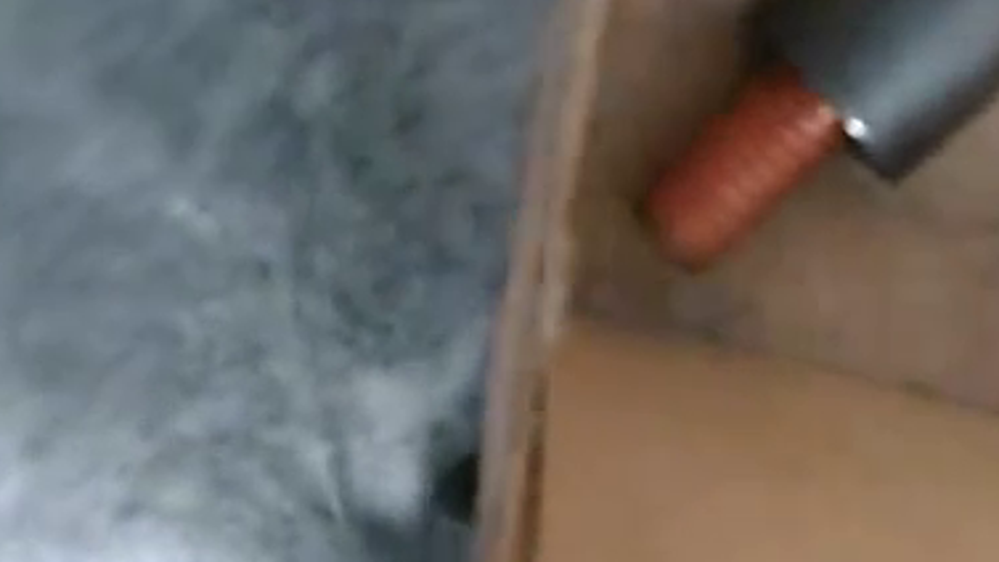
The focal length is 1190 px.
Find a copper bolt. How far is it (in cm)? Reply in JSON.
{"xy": [756, 147], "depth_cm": 9.1}
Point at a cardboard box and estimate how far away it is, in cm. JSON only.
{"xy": [957, 489], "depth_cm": 8.9}
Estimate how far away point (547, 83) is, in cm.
10.1
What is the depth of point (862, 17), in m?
0.09
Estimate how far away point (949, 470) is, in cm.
9.2
